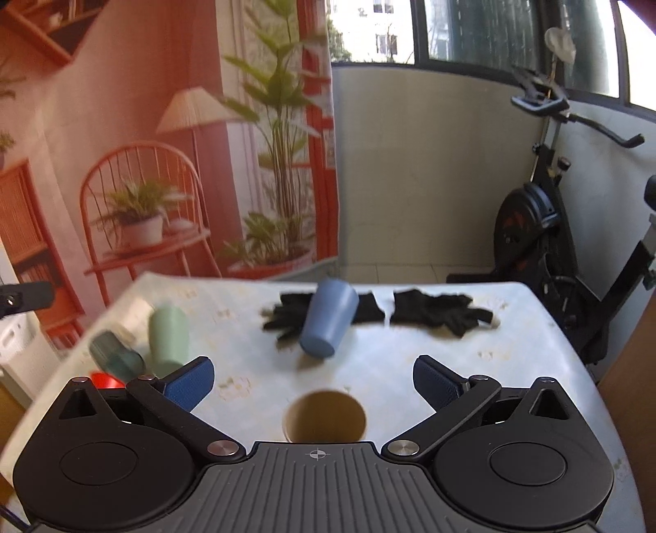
If they were exactly equal in size, which would fill more of the frame: the tan cup @ x=322, y=417 or the black glove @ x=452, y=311?

the tan cup

From the camera's viewpoint, would 'go right of the black glove' be a good hint for finding the tan cup @ x=322, y=417?

no

If the blue cup @ x=333, y=304 and the black glove traded places in a tray, with the blue cup @ x=333, y=304 moving to where the black glove is, which way in the image would the blue cup @ x=333, y=304 move, left or right?

right

If a grayscale depth render shows close things white and distant things black, which would be blacker, the tan cup @ x=322, y=417 or the black glove?

the black glove

